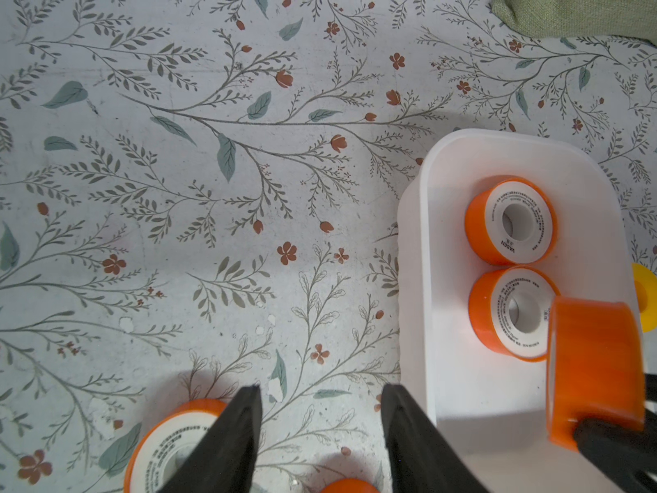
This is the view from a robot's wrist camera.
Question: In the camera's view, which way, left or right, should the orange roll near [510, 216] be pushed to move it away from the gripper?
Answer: right

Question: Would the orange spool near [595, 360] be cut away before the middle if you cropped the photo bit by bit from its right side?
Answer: yes

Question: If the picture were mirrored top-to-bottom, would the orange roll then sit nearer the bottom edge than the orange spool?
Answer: yes

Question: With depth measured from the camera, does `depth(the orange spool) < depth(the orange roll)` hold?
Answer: yes

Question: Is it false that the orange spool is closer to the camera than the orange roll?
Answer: no

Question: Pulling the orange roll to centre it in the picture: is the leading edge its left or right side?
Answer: left

